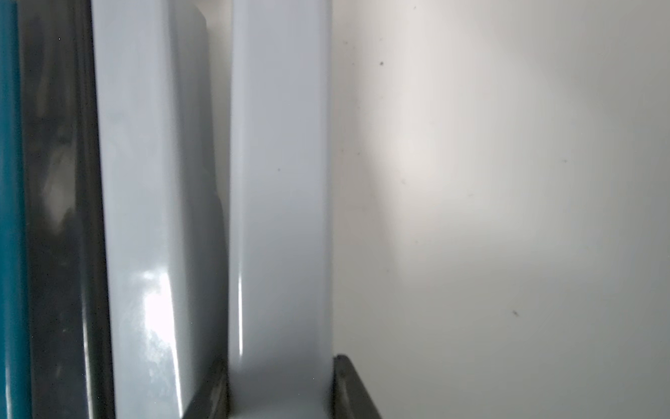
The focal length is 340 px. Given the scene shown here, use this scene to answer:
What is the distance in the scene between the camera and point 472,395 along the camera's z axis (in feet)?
0.378

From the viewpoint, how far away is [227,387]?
0.283 feet

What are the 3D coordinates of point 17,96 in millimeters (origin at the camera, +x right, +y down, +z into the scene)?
(-103, -34, 93)

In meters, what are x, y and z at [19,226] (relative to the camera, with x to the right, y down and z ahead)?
(-0.098, 0.005, 0.092)

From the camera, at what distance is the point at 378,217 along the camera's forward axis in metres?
0.117

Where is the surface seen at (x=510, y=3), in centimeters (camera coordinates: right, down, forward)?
(5.6, -6.3, 11.4)

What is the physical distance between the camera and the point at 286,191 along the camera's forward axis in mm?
87

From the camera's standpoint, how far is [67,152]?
9.1 cm

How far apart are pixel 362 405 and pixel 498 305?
57mm

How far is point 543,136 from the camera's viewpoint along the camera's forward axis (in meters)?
0.114

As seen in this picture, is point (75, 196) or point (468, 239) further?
point (468, 239)

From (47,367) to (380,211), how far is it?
4.34 inches

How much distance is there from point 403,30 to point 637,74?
0.229 ft

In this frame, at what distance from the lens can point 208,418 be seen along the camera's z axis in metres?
0.065

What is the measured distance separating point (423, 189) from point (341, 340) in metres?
0.054

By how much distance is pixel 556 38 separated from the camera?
0.113 metres

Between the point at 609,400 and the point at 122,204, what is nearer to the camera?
the point at 122,204

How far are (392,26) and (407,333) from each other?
9.6 centimetres

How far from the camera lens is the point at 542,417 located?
0.374 ft

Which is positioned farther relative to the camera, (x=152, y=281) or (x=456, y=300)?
(x=456, y=300)
